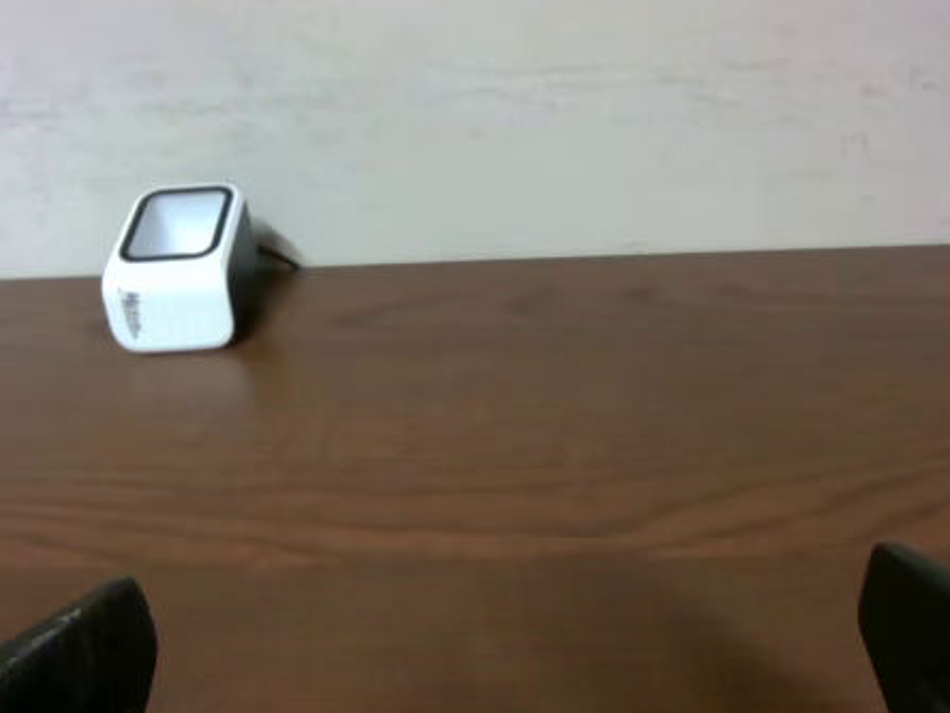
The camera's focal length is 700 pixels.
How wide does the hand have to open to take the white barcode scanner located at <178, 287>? 10.3 centimetres
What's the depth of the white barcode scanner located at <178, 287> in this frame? 47.0 centimetres
